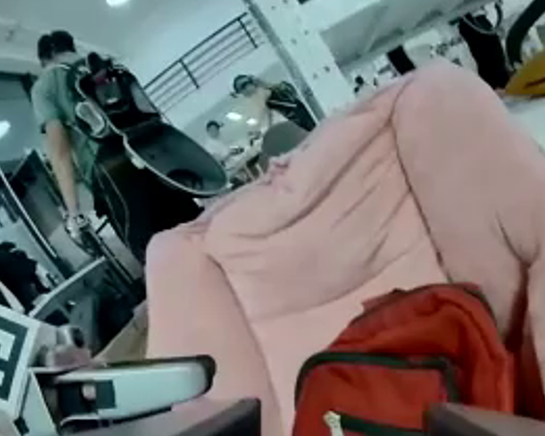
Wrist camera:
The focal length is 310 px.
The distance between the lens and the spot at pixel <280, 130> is 2.34 m.
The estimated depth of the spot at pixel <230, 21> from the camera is 5.61 m.
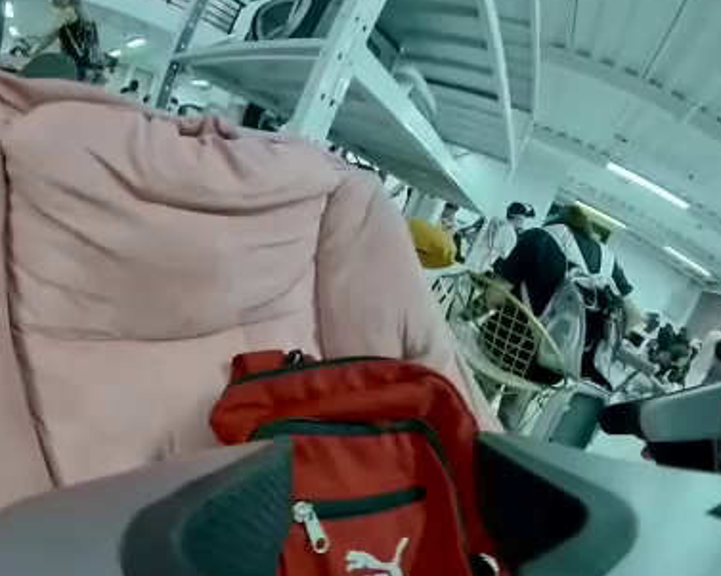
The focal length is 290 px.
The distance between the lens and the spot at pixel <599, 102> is 2.19 m.
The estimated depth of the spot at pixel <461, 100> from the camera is 1.20 m.
